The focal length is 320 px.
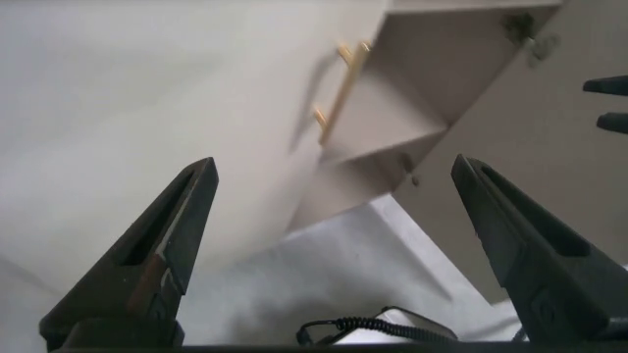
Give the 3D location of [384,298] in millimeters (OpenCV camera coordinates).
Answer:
(199, 334, 895)

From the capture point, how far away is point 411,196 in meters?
0.880

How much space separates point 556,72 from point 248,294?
2.525 ft

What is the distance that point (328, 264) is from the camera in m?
0.890

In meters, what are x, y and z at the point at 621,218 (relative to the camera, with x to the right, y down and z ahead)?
(0.503, 0.064, 0.517)

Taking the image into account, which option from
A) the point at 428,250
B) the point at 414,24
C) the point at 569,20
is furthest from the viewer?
the point at 428,250

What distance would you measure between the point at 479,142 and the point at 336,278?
1.634 ft

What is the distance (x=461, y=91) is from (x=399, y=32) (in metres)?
0.210

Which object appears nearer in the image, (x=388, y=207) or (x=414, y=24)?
(x=414, y=24)

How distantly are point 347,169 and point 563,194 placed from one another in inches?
19.73

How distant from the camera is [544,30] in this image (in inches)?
20.16

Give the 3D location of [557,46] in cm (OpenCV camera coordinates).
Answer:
(38.9, -21.1, 50.4)

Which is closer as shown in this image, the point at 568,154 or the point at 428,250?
the point at 568,154

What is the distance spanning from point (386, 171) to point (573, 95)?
0.478 metres

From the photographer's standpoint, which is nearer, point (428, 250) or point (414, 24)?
point (414, 24)

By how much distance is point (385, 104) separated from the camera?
2.297ft

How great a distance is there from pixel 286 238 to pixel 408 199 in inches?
14.04

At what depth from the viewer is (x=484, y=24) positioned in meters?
0.587

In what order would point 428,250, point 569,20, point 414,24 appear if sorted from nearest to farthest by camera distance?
point 569,20 < point 414,24 < point 428,250

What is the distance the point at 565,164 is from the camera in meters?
0.554

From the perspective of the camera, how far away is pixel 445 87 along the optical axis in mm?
698

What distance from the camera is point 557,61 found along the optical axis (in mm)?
511

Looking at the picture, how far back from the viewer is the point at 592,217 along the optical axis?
0.549 m
